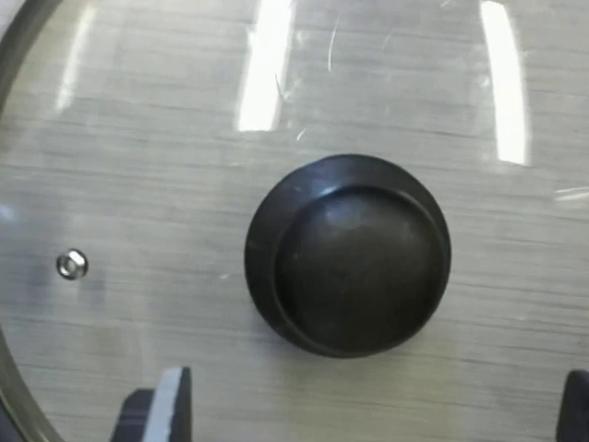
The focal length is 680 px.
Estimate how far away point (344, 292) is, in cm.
16.8
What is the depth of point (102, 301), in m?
0.23
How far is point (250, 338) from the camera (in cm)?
23.4
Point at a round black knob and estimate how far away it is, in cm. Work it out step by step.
Pixel: (345, 238)
Edges: (245, 256), (450, 256)
Apparent size = 450 − 245 = 205 px
Actual size ≈ 5.2 cm
Distance = focal length × actual size ÷ apparent size = 680 × 5.2 ÷ 205 = 17.2 cm
